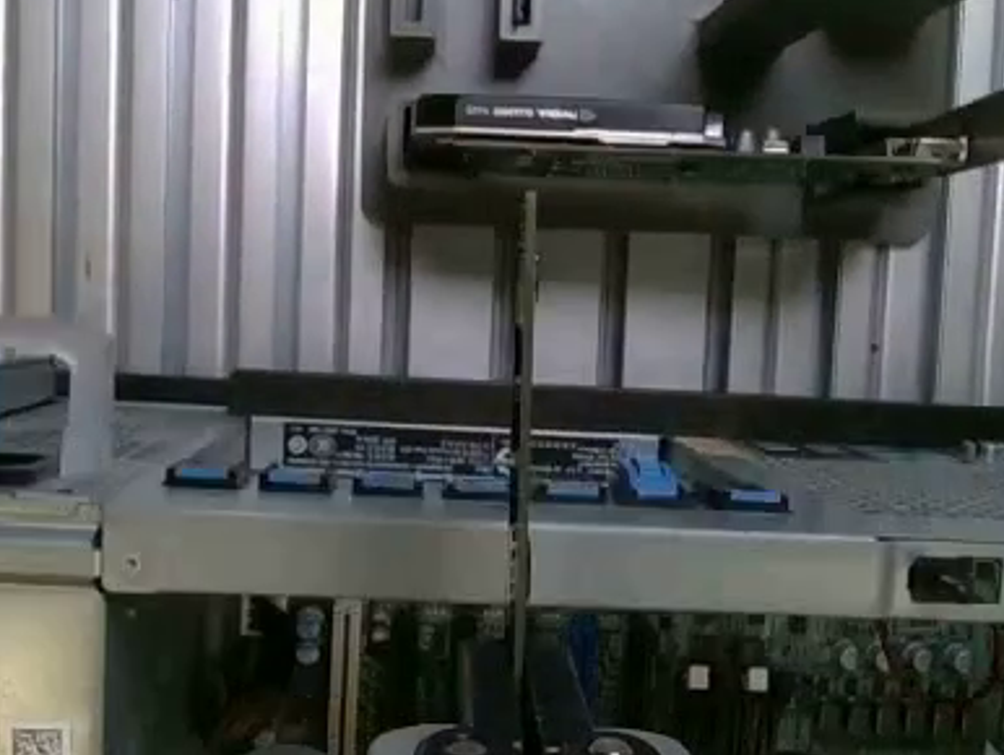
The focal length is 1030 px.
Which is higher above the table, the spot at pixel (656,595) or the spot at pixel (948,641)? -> spot at pixel (656,595)
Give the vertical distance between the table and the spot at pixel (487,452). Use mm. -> 16
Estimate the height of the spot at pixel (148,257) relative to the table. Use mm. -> 0
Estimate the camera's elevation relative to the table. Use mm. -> 371
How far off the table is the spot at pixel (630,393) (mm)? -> 15
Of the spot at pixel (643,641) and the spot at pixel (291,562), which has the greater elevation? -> spot at pixel (291,562)
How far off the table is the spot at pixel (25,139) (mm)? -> 0
